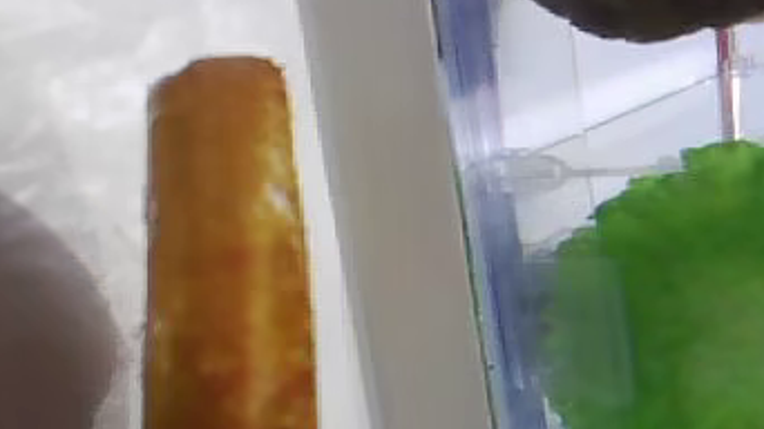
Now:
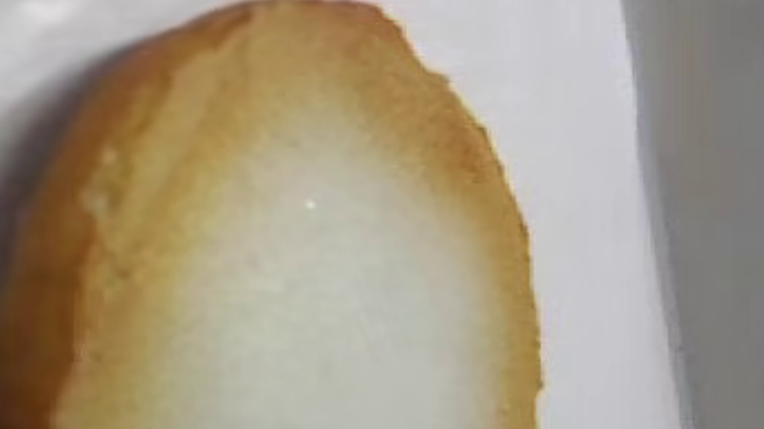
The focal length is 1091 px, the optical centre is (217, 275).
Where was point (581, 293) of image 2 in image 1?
hidden
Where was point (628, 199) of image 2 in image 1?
[336, 333]
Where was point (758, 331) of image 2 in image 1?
out of view
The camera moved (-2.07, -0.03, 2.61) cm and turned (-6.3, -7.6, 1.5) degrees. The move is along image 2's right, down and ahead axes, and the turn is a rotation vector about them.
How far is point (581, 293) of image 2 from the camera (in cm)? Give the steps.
Match in image 1: hidden, so can't triangulate
Depth ~ 20.5 cm
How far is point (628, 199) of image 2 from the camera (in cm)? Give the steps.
Match in image 1: (336, 333)
Lens distortion: small
With the camera's turn undone = (336, 333) rotated by (6.3, 7.6, -1.5) degrees = (486, 208)
Shift in x = 486 - 628 = -142 px
Pixels from centre = 486 - 217 = 269 px
Depth = (focal length * move right - pixels from centre * move ahead) / shift = (1091 * (-2.07) - 269 * 2.61) / (-142) = (-2258.37 - 702.09) / (-142) = -2960.46 / (-142) = 20.8 cm
